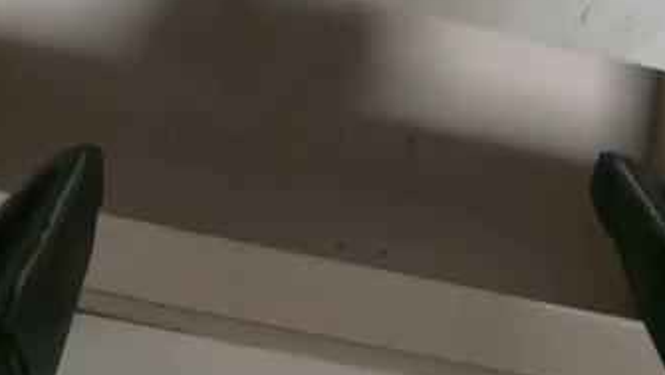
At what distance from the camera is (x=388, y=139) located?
1.085 ft

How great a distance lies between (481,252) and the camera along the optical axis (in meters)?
0.331

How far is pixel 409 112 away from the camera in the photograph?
333 millimetres

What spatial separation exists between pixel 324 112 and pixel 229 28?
2.52 inches

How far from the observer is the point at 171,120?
1.049ft

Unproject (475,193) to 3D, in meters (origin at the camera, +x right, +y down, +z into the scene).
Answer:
(0.072, 0.003, 0.334)

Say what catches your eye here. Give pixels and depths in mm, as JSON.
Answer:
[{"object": "bare drawer", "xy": [308, 163], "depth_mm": 327}]

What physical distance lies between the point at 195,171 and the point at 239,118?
0.035 metres

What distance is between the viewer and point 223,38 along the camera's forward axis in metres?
0.326

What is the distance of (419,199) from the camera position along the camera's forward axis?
331mm

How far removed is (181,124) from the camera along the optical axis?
0.320 m

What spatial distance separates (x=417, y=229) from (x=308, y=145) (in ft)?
0.226

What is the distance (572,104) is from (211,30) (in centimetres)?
18.9

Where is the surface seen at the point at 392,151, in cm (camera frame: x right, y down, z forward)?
(3.0, -1.8, 33.1)

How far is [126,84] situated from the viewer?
0.319 metres
